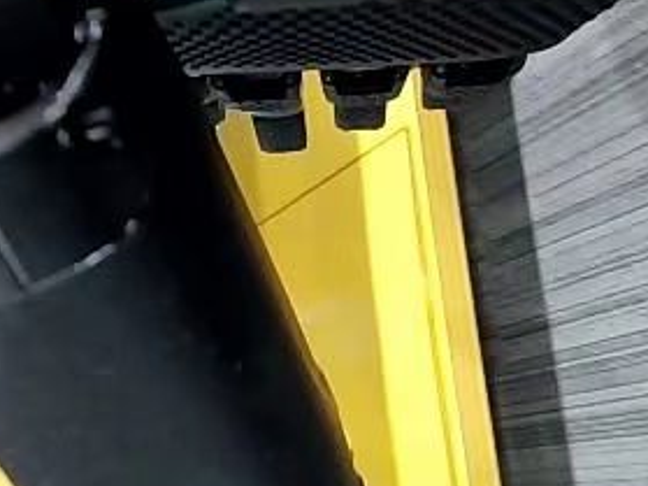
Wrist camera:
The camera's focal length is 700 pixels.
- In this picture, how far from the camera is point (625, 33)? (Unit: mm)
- 825 mm
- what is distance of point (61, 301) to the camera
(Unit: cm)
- 6.0 cm
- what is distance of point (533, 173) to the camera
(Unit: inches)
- 35.5 in
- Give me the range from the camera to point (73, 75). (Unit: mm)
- 52 mm
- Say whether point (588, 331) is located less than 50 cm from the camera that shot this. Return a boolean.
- false
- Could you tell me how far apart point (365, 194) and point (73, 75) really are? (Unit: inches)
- 31.0 in
